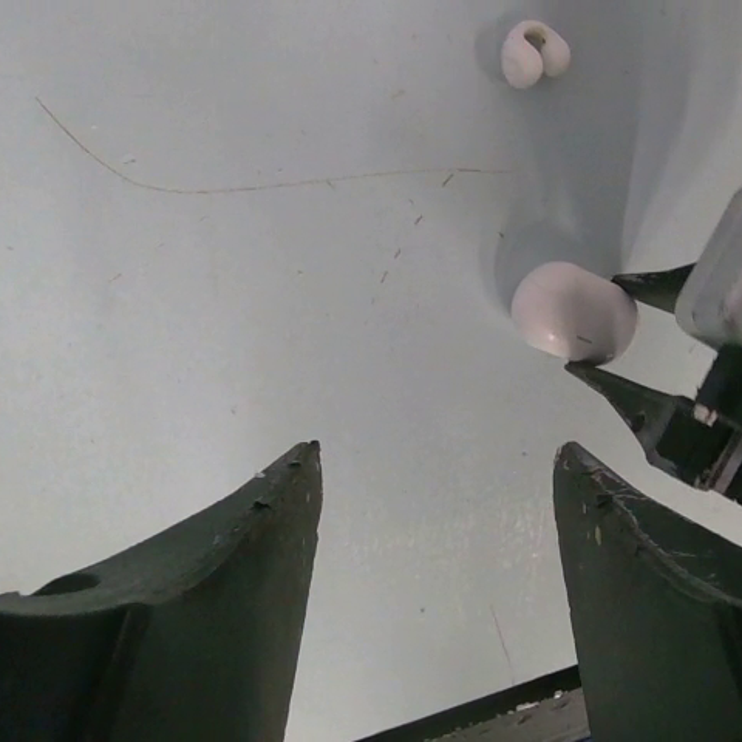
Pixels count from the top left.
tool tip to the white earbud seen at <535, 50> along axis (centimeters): 17.5
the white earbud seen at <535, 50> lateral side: right
